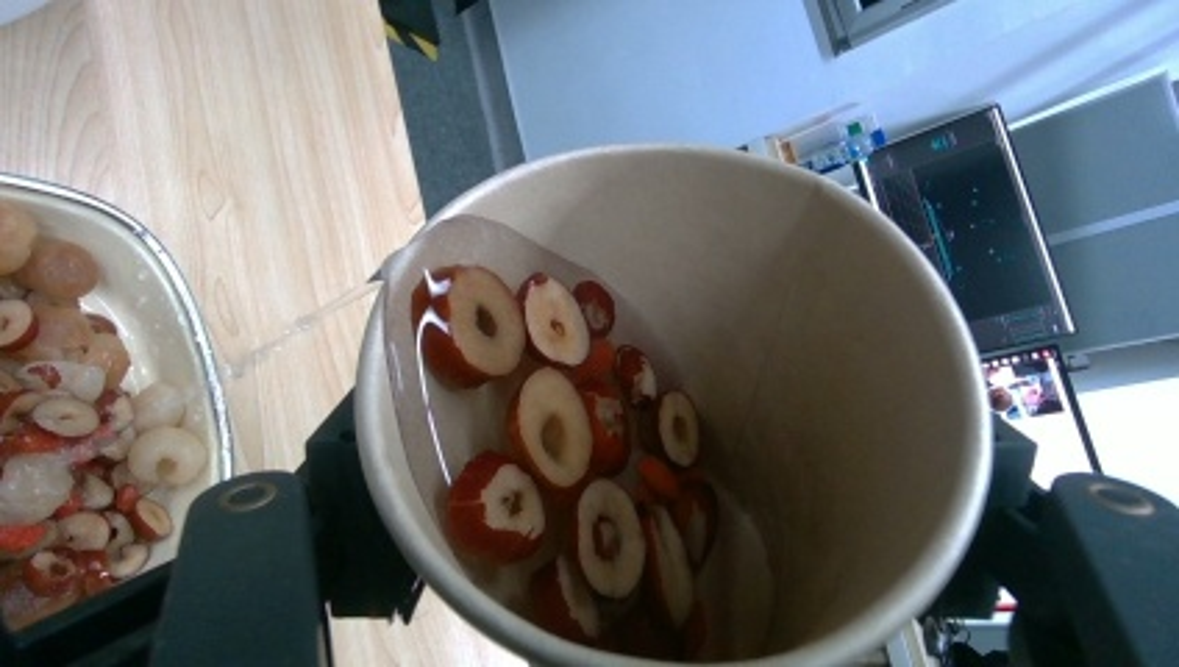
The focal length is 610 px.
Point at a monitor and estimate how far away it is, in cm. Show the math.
Pixel: (977, 226)
Endpoints: (927, 132), (1000, 348)
Span in the image = √((1000 - 927)² + (348 - 132)²) = 228 px
Actual span ≈ 57.8 cm
Distance = focal length × actual span / span in the image = 610 × 57.8 / 228 = 154.6 cm
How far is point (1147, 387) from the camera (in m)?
2.387
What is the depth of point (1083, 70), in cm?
142.1
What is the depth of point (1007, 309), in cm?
148.4
